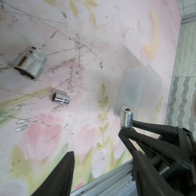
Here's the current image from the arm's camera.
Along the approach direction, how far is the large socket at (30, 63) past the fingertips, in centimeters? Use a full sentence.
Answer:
The large socket at (30, 63) lies ahead of the gripper tips, along the gripper axis, by 7.3cm.
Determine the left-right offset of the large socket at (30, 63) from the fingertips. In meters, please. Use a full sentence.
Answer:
The lateral offset of the large socket at (30, 63) from the gripper fingertips is 0.088m left.
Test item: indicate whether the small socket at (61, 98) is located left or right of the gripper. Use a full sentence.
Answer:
Measured against the claw, the small socket at (61, 98) lies left.
